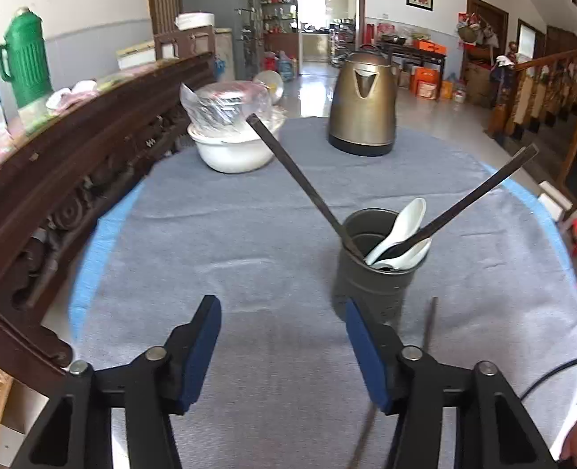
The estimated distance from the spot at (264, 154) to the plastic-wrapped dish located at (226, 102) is 12 centimeters.
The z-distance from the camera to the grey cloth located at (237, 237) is 36 centimeters.
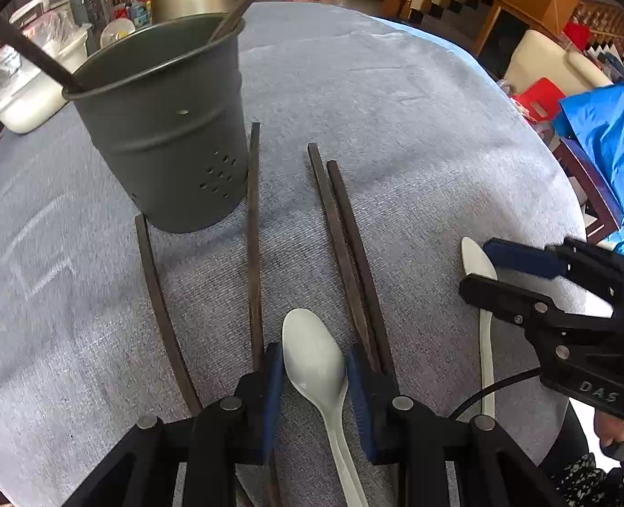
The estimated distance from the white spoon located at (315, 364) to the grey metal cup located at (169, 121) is 12 centimeters.
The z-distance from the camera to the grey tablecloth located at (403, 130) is 22 centimeters.
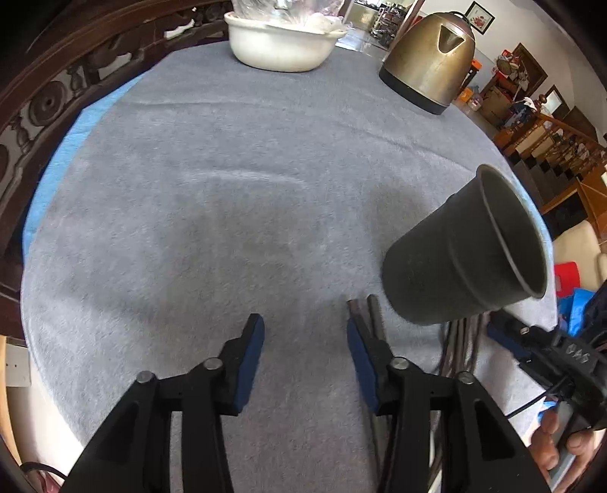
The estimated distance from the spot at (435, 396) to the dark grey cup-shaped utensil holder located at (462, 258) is 7 centimeters.
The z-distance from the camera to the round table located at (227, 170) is 16 centimeters.
